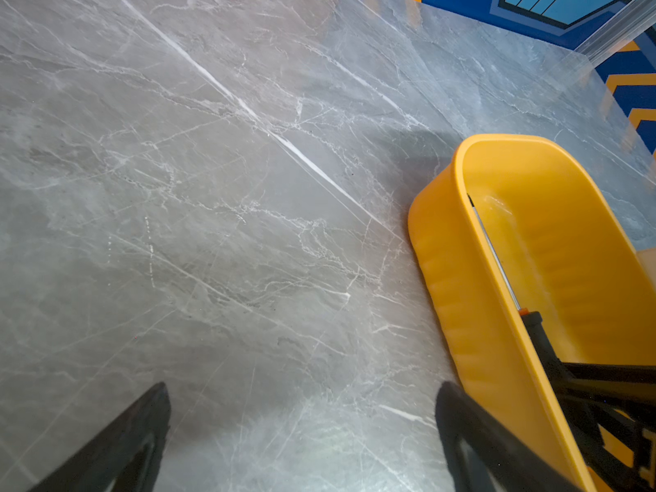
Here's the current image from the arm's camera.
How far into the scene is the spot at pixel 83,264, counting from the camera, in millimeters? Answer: 139mm.
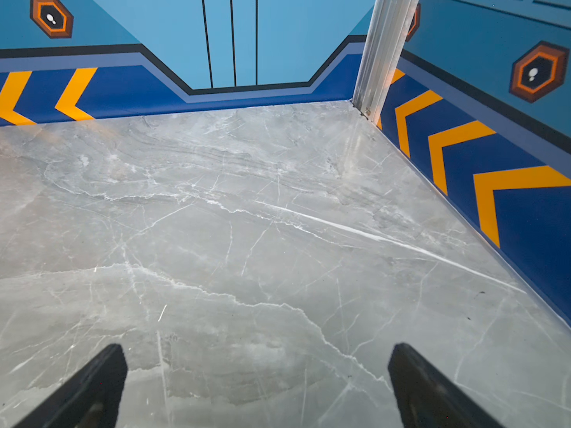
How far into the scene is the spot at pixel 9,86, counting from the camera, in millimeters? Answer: 326mm.
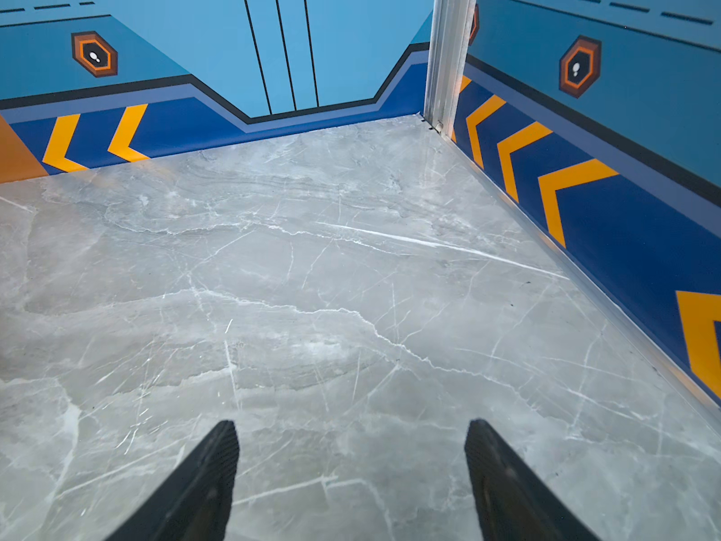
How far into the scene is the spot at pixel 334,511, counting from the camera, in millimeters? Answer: 161mm.
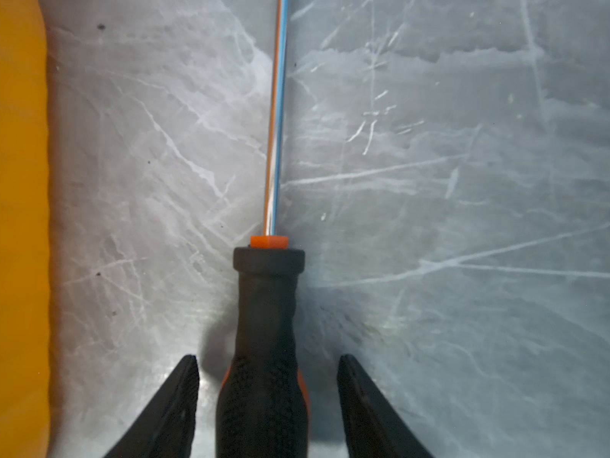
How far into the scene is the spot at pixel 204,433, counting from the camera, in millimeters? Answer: 99mm.
